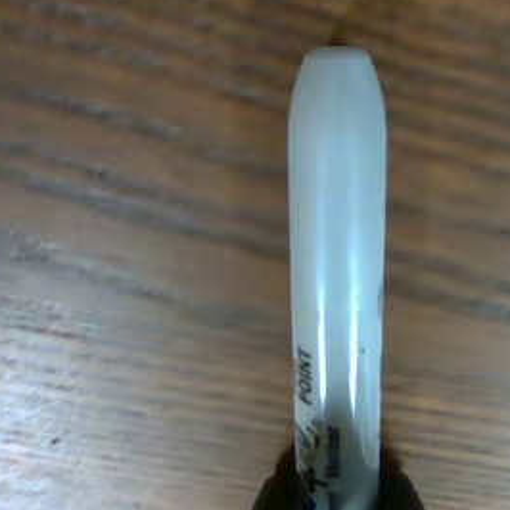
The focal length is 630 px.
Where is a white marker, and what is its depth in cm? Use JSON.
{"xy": [336, 117], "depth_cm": 6.7}
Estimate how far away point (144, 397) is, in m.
0.091
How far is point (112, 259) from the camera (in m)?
0.083
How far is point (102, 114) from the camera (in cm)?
7.5
